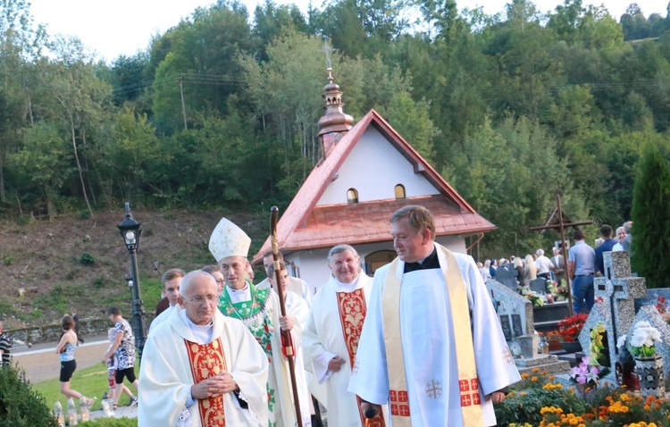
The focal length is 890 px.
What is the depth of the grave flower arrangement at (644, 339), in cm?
817.2
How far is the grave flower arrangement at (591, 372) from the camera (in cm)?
887.5
